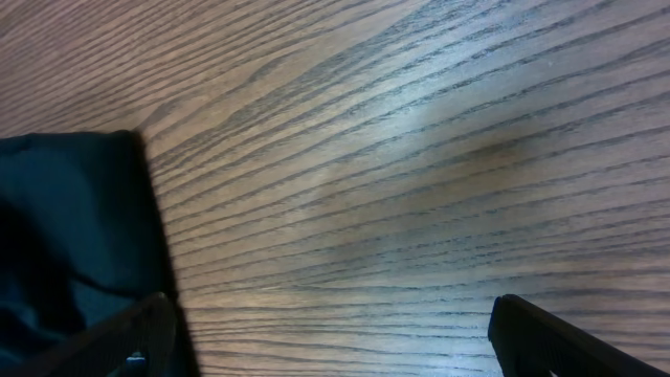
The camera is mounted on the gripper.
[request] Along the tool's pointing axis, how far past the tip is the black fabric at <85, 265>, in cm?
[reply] 9.0
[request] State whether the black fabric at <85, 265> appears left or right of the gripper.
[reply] left
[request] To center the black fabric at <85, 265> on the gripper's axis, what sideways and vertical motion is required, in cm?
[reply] left 14.7 / down 5.4
